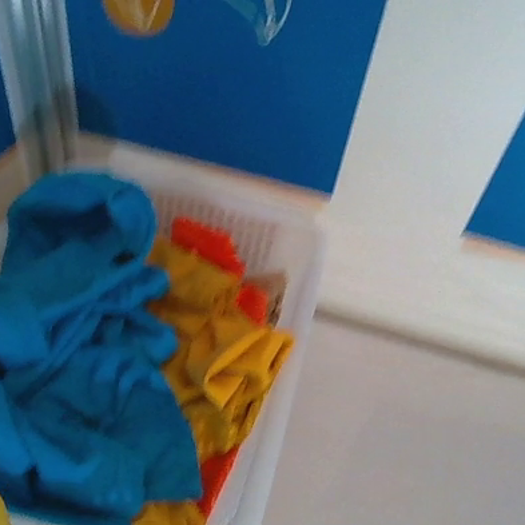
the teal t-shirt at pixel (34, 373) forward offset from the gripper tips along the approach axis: 21.8 centimetres
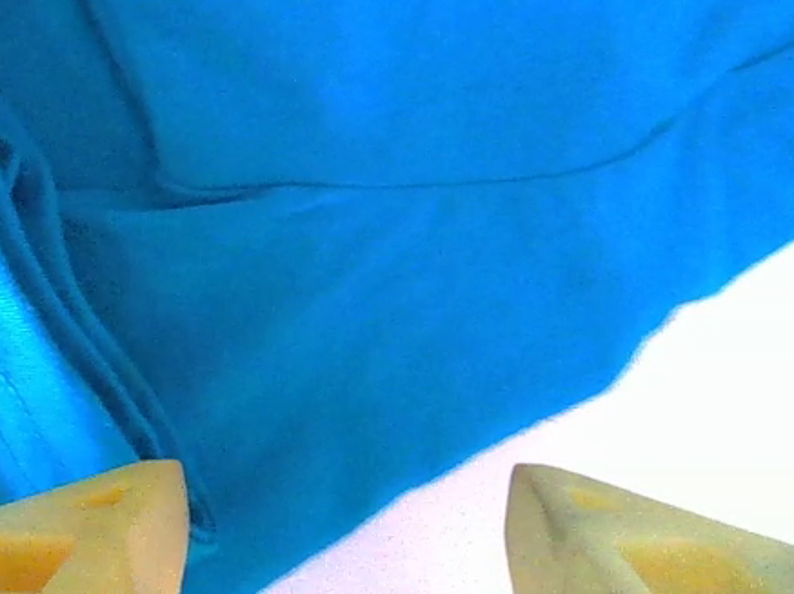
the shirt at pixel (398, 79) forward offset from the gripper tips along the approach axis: 7.1 centimetres
